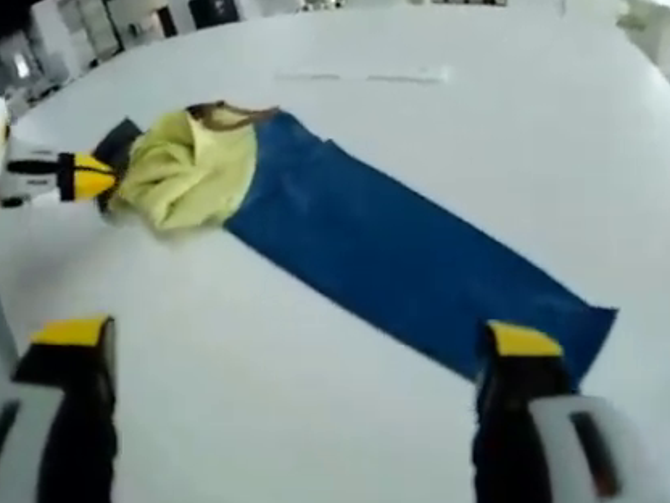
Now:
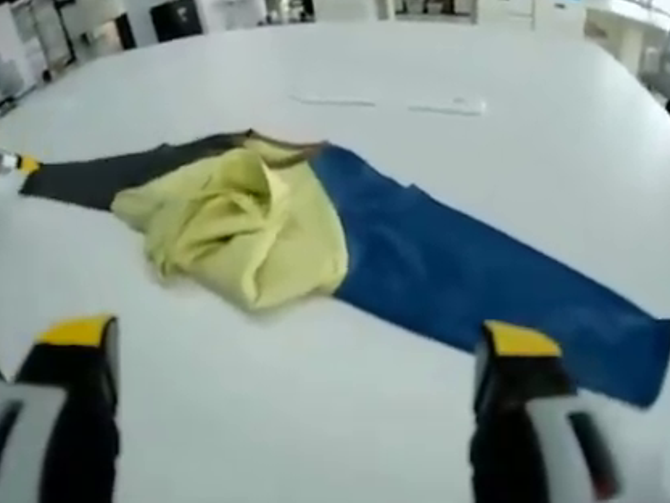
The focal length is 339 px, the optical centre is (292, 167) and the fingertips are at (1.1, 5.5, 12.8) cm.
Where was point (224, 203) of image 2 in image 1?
[160, 153]
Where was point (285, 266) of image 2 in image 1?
[194, 200]
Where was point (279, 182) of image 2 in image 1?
[206, 137]
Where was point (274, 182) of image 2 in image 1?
[199, 136]
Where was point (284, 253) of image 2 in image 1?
[199, 192]
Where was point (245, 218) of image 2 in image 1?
[176, 165]
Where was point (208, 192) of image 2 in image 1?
[150, 143]
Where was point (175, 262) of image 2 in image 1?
[123, 198]
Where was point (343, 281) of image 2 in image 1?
[234, 215]
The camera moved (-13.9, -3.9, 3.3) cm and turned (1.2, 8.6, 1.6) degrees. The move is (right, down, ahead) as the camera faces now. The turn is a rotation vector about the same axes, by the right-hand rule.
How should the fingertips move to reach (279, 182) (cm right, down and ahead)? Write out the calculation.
Same point in image 1: (206, 137)
Lens distortion: small
Corrected for the turn = (206, 137) rotated by (-1.2, -8.6, -1.6) degrees = (149, 146)
Shift in x = 149 - 279 = -130 px
Pixels from centre = 149 - 292 = -143 px
Depth = (focal length * move right - pixels from centre * move ahead) / shift = (339 * (-13.9) - (-143) * 3.3) / (-130) = (-4712.1 - (-471.9)) / (-130) = -4240.2 / (-130) = 32.6 cm
Right of the camera = (x - centre x) * depth / focal length = (279 - 292) * 32.6 / 339 = -1.3 cm
Down from the camera = (y - centre y) * depth / focal length = (182 - 167) * 32.6 / 339 = 1.4 cm
From the fingertips = (right, down, depth) - fingertips = (-1.3, 1.4, 32.6) - (1.1, 5.5, 12.8) = (-2.4, -4.1, 19.8) cm
Would closing now pinch that exact spot? no
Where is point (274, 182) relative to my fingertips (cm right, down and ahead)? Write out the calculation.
Same point in image 1: (199, 136)
Lens distortion: small
Corrected for the turn = (199, 136) rotated by (-1.2, -8.6, -1.6) degrees = (141, 145)
Shift in x = 141 - 274 = -133 px
Pixels from centre = 141 - 292 = -151 px
Depth = (focal length * move right - pixels from centre * move ahead) / shift = (339 * (-13.9) - (-151) * 3.3) / (-133) = (-4712.1 - (-498.3)) / (-133) = -4213.8 / (-133) = 31.7 cm
Right of the camera = (x - centre x) * depth / focal length = (274 - 292) * 31.7 / 339 = -1.7 cm
Down from the camera = (y - centre y) * depth / focal length = (182 - 167) * 31.7 / 339 = 1.4 cm
From the fingertips = (right, down, depth) - fingertips = (-1.7, 1.4, 31.7) - (1.1, 5.5, 12.8) = (-2.8, -4.1, 18.9) cm
Would closing now pinch that exact spot? no
